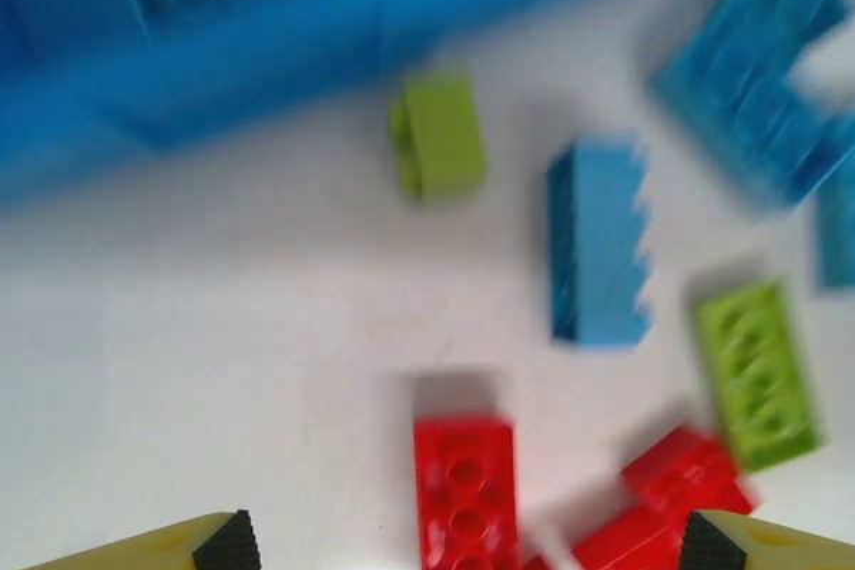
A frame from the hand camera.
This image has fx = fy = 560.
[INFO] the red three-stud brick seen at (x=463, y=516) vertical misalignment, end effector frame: down by 5.8 centimeters
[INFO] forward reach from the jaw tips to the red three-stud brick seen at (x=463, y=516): 6.5 centimeters
